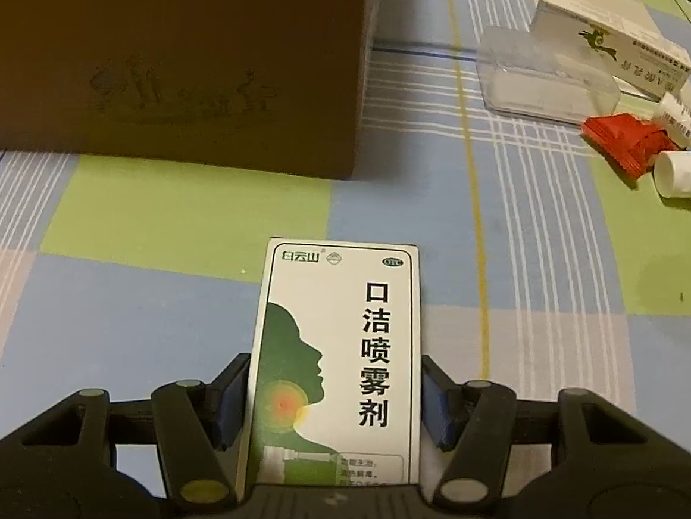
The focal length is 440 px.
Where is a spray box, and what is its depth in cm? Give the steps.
Pixel: (338, 361)
Endpoints: (250, 368), (421, 371)
Apparent size = sqrt((421 - 250)**2 + (371 - 368)**2) = 171 px
Actual size ~ 5.3 cm
Depth = focal length * actual size / apparent size = 440 * 5.3 / 171 = 13.6 cm
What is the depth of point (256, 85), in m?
0.16
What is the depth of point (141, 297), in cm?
18.2
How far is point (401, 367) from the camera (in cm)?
13.2
